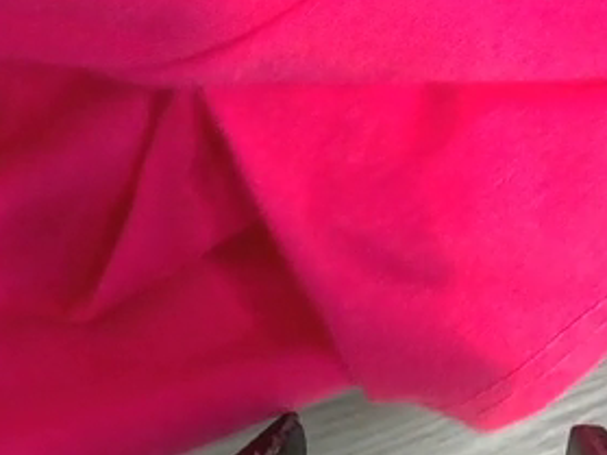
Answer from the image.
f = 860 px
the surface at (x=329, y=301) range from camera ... 0.128 m
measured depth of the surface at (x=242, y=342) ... 0.141 m
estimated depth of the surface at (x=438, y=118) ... 0.126 m
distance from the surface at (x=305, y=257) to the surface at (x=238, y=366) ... 0.026 m
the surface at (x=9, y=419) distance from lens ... 0.132 m
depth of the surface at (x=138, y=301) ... 0.137 m
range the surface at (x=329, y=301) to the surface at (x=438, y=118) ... 0.031 m
